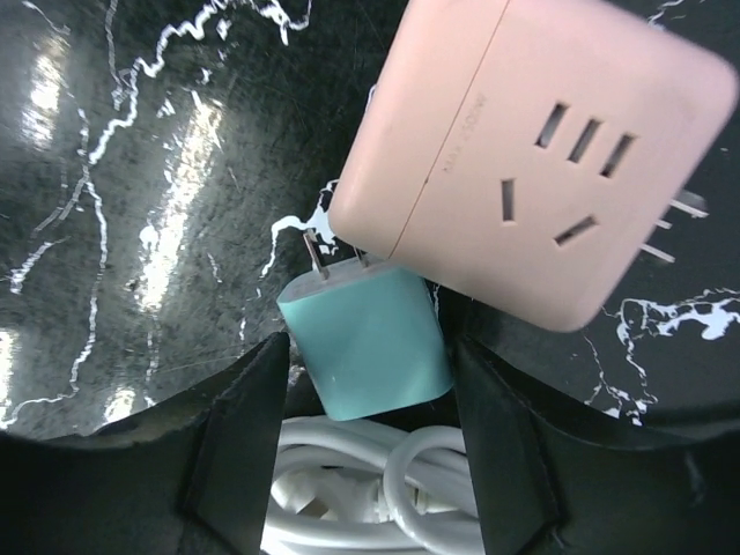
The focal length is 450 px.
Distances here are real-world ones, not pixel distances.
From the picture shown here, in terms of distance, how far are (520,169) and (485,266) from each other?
0.02 m

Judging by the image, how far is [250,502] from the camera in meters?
0.10

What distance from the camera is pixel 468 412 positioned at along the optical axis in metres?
0.12

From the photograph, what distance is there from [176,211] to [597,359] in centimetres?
14.9

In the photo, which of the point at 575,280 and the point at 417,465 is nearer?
the point at 575,280

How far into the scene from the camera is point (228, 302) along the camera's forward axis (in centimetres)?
15.7

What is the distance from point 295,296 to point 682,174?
0.314 ft

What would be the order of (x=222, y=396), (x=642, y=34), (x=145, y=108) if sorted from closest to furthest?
(x=642, y=34) < (x=222, y=396) < (x=145, y=108)

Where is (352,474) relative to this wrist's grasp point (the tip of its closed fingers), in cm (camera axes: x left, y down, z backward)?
(0.6, 4.9, -1.1)

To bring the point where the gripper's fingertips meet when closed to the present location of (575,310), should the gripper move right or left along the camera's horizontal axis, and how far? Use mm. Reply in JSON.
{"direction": "right", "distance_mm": 41}

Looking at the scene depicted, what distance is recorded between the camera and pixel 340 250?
0.481 feet

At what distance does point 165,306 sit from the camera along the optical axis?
16.0 centimetres

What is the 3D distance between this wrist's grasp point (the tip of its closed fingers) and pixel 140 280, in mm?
83

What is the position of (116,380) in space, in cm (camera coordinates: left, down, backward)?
(10.0, 3.8, -17.4)

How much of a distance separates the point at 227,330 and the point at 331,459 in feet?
0.19

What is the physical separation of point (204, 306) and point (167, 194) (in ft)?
0.13

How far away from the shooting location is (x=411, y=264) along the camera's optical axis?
0.09 m

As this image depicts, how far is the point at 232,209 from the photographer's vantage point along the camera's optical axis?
0.476ft

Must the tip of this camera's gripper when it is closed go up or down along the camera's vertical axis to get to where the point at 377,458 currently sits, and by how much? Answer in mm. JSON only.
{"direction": "down", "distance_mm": 37}

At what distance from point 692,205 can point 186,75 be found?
0.15m

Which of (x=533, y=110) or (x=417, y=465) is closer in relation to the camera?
(x=533, y=110)

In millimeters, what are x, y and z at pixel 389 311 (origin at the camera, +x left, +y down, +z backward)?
(-4, 8, -124)

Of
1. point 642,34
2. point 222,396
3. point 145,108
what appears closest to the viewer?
point 642,34

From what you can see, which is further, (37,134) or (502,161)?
(37,134)

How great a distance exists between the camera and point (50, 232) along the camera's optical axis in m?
0.15

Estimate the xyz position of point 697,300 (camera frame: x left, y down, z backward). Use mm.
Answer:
(-103, 6, -143)

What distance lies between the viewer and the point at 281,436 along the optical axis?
0.472 ft
